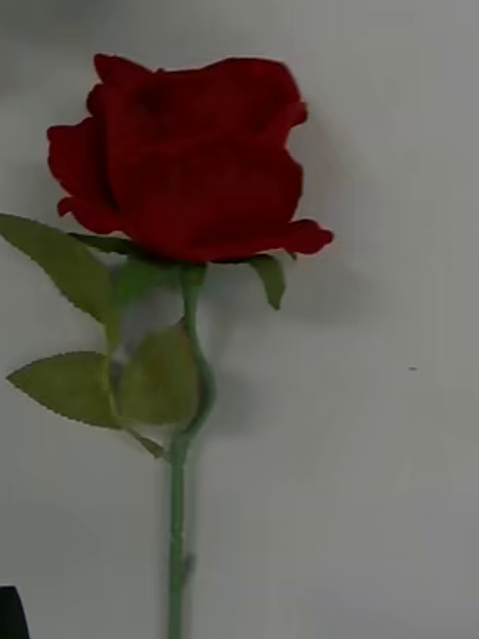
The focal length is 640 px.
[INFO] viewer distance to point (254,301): 0.24 m
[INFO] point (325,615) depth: 0.26 m
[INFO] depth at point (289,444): 0.25 m
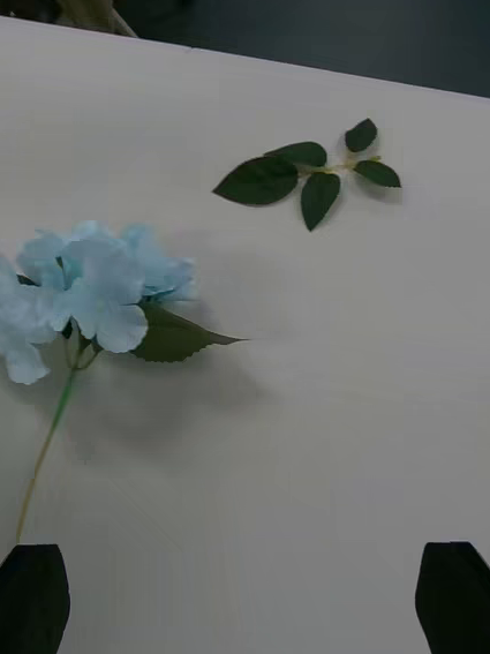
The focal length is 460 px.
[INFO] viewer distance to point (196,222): 0.40 m
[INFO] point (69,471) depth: 0.33 m
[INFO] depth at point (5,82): 0.51 m
